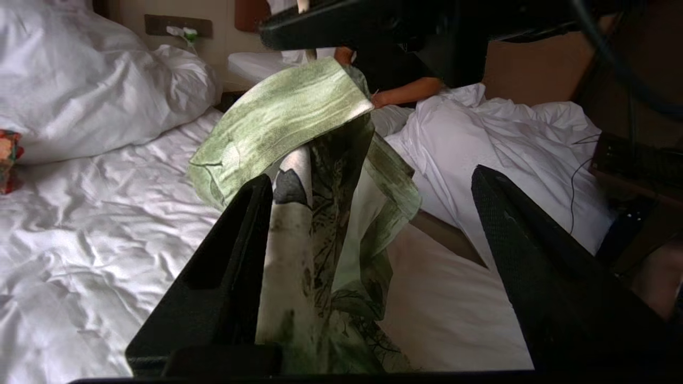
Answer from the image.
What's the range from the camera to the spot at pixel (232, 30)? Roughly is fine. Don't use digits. one hundred ninety-eight centimetres
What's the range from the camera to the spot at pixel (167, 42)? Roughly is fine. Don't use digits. one hundred seventy-four centimetres
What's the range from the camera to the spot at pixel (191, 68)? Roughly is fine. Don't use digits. one hundred thirteen centimetres
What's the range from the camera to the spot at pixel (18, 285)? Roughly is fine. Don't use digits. forty-nine centimetres
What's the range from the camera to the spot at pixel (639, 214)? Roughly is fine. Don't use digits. one hundred two centimetres
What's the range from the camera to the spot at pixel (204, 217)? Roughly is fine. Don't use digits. sixty-nine centimetres
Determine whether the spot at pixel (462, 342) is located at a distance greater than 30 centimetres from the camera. yes
